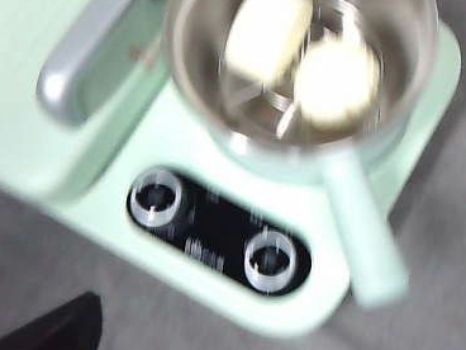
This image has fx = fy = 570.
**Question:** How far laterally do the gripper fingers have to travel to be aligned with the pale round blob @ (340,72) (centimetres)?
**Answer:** Something like 1.6cm to the right.

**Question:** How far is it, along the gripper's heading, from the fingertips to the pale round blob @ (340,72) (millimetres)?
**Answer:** 232mm from the fingertips.

